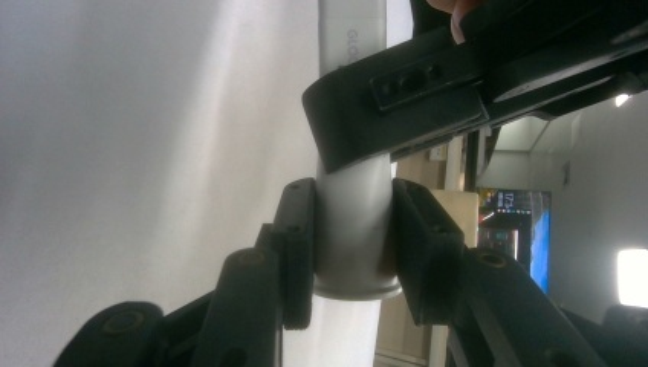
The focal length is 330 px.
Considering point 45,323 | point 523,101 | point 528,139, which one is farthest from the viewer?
point 528,139

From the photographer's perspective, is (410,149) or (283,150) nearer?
(410,149)

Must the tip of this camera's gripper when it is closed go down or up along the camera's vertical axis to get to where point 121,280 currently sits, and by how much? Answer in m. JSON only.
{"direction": "down", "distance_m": 0.024}

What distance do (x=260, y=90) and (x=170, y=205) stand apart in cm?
7.7

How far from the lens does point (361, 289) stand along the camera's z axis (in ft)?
0.245

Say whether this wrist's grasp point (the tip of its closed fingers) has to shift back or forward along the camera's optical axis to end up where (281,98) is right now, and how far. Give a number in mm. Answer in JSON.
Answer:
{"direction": "forward", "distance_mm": 77}

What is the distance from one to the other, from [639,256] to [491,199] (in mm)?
891

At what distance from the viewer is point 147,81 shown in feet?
0.354

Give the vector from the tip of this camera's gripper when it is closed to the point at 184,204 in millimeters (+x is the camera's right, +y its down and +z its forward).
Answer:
(-62, 1, 14)

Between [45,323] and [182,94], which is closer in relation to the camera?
[45,323]

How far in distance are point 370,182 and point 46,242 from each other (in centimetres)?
8.3

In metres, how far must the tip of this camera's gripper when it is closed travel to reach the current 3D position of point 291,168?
0.099

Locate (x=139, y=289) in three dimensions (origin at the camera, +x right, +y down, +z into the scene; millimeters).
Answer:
(-62, 36, 111)

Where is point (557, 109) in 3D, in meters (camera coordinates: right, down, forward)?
(0.084, -0.027, 0.119)

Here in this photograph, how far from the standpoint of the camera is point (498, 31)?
0.238 feet

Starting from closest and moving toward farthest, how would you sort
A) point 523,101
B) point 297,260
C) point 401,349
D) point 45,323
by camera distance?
point 297,260 → point 45,323 → point 523,101 → point 401,349

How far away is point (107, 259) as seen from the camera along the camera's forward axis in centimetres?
10.0

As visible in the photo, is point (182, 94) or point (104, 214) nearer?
point (104, 214)

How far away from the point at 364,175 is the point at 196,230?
8.5 cm

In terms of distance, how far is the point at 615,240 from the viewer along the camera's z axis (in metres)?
2.126

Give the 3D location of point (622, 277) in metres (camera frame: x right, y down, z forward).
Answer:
(1.829, 0.575, 2.017)

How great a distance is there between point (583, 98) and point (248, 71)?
0.445ft

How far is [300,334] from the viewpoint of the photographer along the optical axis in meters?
0.235

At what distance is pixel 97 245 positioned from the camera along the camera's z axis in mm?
96

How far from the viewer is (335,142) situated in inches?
3.34

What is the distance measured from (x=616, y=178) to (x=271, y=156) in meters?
2.830

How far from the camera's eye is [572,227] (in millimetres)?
2505
